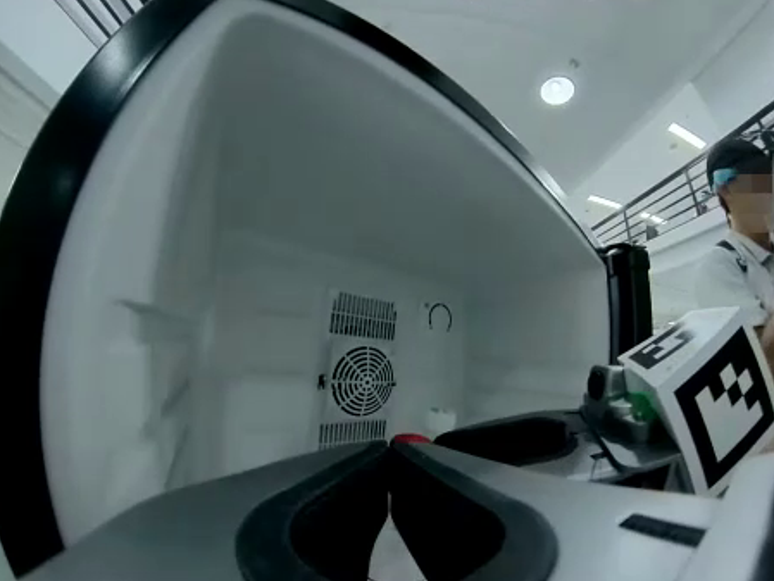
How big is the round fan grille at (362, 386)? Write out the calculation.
True size ≈ 7.6 cm
Endpoints: (362, 347), (362, 416)
Size in pixels = 416 - 347 = 69 px
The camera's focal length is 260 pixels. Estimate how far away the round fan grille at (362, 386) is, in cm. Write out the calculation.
Distance from the camera = focal length × true size / size in pixels = 260 × 7.6 / 69 = 28.6 cm
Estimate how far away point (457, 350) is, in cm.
36.2
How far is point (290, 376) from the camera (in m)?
0.236
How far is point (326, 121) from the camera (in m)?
0.102
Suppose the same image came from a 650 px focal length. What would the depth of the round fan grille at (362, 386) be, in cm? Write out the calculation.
Distance from the camera = focal length × true size / size in pixels = 650 × 7.6 / 69 = 71.6 cm
